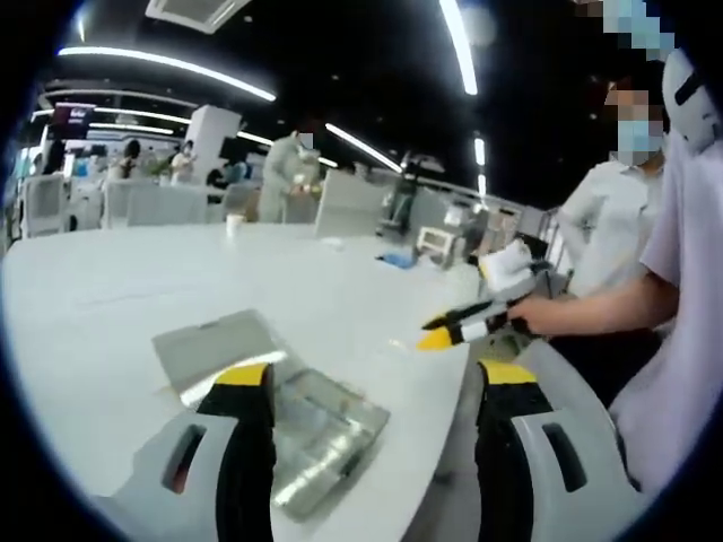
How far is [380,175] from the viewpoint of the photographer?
17.480 ft

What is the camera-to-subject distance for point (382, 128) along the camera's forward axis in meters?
4.336

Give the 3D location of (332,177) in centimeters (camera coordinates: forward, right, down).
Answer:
(116.2, -19.1, -43.5)

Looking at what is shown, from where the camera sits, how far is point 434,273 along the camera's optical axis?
116.2cm

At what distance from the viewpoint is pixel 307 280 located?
0.672 m

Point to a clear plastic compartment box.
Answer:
[322, 435]

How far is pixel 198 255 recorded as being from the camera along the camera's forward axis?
602 millimetres

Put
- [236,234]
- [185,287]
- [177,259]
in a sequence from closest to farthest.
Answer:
[185,287], [177,259], [236,234]

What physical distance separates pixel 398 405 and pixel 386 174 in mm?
5447

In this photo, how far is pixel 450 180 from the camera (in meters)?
5.522

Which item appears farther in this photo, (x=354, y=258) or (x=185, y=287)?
(x=354, y=258)

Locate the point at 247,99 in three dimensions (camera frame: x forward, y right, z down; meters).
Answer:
(3.666, -2.547, -3.401)

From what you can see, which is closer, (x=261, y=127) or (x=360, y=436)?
(x=360, y=436)

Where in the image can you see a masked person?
(616,203)

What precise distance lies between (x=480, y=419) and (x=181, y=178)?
169.44 inches

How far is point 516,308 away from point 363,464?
275 millimetres

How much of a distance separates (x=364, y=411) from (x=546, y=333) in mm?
271

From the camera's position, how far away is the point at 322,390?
0.243 metres

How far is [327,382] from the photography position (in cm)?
25.9
